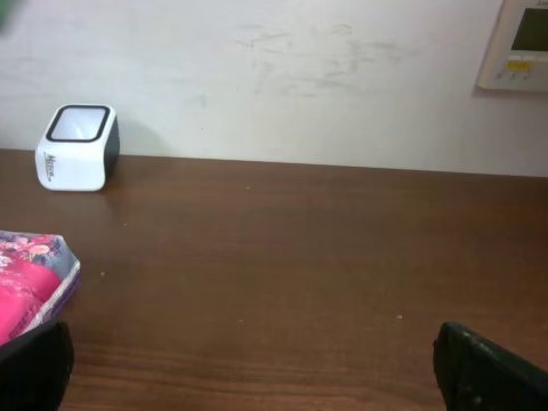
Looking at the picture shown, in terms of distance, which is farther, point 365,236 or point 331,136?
point 331,136

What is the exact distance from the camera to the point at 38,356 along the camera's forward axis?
7.8 cm

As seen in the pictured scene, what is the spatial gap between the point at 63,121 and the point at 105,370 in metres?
0.383

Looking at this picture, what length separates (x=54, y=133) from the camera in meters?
0.489

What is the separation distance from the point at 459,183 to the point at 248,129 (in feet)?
1.156

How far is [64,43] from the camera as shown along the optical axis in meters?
0.526

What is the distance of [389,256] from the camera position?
42.3cm

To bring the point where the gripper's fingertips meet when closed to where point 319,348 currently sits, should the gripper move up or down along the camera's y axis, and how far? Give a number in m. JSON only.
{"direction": "down", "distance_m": 0.082}

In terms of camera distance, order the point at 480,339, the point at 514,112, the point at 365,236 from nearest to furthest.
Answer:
the point at 480,339, the point at 365,236, the point at 514,112

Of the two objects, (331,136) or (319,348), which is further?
(331,136)

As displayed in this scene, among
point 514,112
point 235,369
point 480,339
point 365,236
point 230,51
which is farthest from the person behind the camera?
point 514,112

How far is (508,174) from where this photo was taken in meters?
0.658

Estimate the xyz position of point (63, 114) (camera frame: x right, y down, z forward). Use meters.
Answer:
(-0.306, -0.132, 0.516)

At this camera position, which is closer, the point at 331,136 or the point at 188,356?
the point at 188,356

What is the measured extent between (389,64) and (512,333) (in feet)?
1.284

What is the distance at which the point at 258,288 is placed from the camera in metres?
0.359

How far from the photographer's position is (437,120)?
60.3 centimetres

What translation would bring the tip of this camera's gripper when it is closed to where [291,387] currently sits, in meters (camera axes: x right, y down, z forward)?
(0.019, 0.098, 0.175)

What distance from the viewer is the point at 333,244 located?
1.425ft

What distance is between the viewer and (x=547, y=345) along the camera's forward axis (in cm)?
33.0

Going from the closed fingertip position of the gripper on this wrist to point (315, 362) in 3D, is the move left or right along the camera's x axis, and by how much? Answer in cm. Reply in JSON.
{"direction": "right", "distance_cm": 3.8}

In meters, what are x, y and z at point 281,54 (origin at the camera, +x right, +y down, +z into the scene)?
(0.010, -0.222, 0.544)

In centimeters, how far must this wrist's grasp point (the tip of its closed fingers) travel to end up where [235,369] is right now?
20.6

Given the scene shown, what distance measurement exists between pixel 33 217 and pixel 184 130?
26.2cm

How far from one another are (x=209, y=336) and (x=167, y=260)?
111mm

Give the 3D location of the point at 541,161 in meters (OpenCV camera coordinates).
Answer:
(0.449, -0.074, 0.647)

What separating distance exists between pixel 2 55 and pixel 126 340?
505 mm
